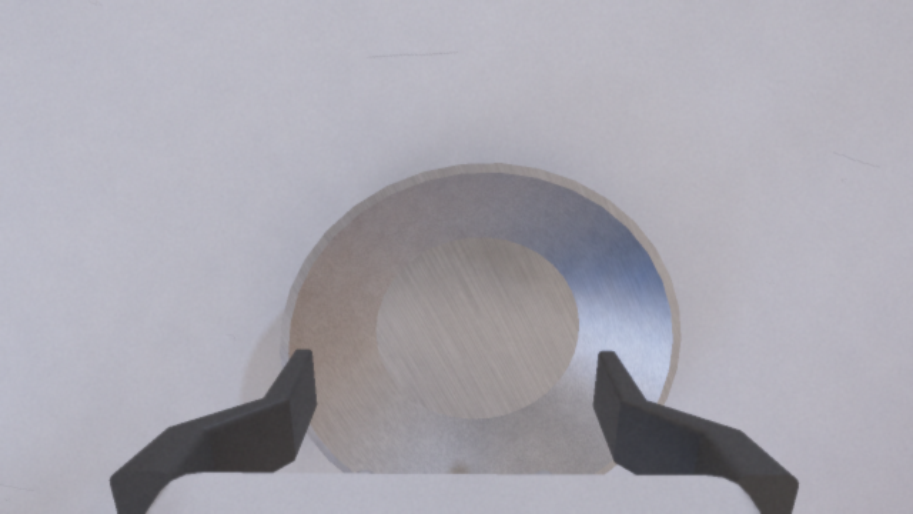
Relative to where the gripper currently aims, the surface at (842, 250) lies 15cm right and 2cm up.
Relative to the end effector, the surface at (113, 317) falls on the left.
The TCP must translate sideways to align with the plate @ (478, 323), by 1cm right.
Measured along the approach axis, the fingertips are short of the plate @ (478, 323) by 5cm.
